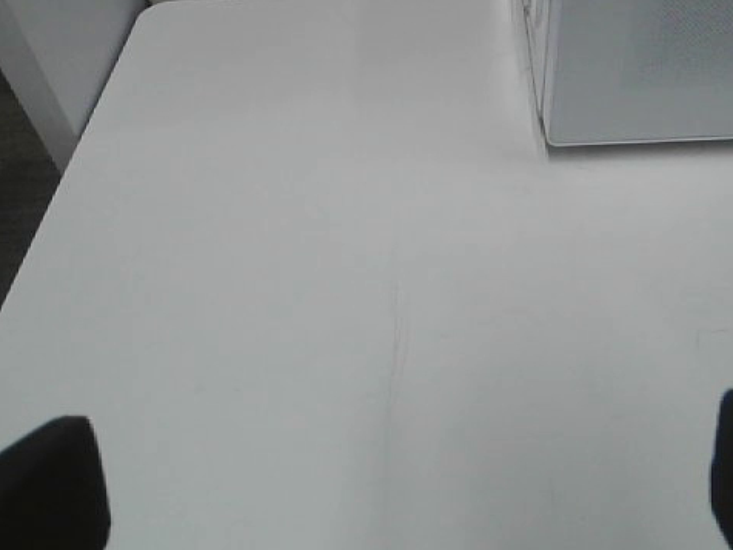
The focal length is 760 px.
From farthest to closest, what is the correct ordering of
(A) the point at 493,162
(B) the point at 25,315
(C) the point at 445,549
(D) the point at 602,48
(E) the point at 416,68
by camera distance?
(E) the point at 416,68 > (A) the point at 493,162 > (B) the point at 25,315 > (D) the point at 602,48 > (C) the point at 445,549

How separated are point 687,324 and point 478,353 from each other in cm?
12.2

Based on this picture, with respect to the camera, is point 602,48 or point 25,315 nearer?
point 602,48

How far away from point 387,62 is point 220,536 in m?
0.41

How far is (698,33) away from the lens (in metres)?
0.45

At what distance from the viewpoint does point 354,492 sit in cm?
39.2

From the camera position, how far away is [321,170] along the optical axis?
560 mm

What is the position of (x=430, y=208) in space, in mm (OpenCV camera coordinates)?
(44, -46, 520)

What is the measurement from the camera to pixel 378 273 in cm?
48.7

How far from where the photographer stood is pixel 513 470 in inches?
15.26

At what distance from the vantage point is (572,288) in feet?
1.51

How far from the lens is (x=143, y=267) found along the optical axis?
0.52 m

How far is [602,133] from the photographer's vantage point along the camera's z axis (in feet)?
1.68

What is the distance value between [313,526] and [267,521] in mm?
24

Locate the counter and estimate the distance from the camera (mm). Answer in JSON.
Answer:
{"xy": [384, 242], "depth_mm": 505}

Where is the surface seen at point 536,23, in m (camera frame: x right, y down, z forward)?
(0.121, -0.178, 0.535)

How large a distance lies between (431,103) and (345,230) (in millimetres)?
147

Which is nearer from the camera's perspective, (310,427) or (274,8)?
(310,427)
